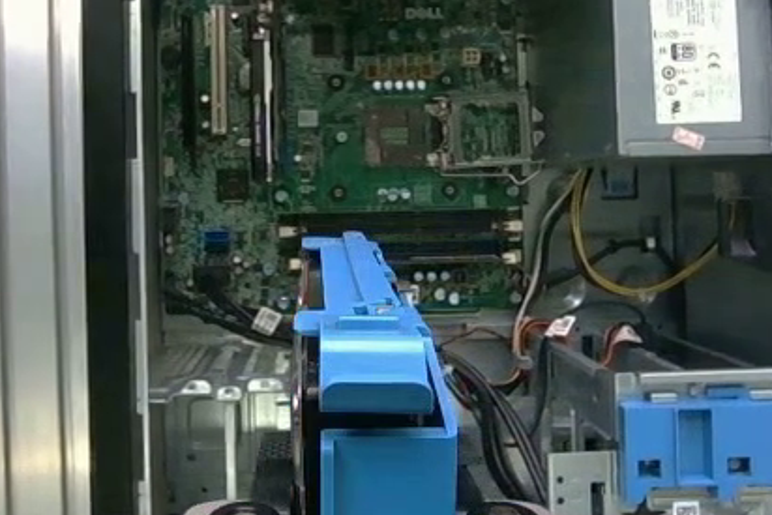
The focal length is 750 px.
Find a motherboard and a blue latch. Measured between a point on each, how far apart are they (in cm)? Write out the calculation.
Motherboard: at (326, 107), depth: about 50.4 cm
Blue latch: at (726, 442), depth: about 34.6 cm
Difference across the image: about 25.2 cm
Depth difference = 50.4 - 34.6 = 15.8 cm
Distance = sqrt(difference across the image^2 + depth difference^2) = sqrt(25.2^2 + 15.8^2) = 29.7 cm
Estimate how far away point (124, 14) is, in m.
0.351
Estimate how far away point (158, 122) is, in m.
0.501
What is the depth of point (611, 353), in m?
0.432
